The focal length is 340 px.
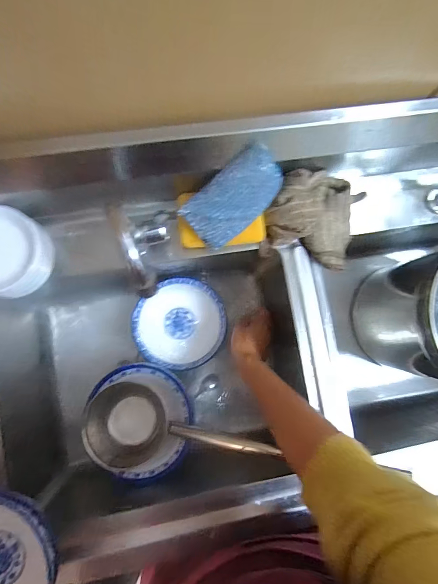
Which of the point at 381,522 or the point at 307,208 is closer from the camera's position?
the point at 381,522

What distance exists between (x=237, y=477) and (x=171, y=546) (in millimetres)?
136

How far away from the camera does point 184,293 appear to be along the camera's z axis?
640mm

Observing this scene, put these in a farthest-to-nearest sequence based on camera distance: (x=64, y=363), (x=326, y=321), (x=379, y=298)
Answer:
(x=379, y=298) > (x=64, y=363) > (x=326, y=321)

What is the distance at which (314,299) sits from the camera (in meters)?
0.471

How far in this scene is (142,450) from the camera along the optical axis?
0.500m

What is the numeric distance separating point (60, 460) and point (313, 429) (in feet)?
1.454

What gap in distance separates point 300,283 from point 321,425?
188 mm

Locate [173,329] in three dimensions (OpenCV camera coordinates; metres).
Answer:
(-0.084, 0.070, 0.629)

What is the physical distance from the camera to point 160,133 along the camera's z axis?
0.367m

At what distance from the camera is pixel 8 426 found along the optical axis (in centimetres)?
43.9

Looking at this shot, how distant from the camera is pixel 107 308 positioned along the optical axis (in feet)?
2.022

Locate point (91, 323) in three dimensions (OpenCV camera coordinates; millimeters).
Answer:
(-230, 56, 616)

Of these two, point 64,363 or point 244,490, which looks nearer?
point 244,490

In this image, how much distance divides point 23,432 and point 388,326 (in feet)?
2.081

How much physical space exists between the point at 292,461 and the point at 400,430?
36.6cm

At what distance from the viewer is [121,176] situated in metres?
0.426

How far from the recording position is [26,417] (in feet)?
1.634

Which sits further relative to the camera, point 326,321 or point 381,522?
point 326,321

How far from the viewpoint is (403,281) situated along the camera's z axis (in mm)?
647

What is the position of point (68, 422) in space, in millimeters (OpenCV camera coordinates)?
(-261, 226, 589)

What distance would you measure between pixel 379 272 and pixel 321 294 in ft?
0.883

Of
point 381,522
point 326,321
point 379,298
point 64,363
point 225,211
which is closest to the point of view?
point 381,522
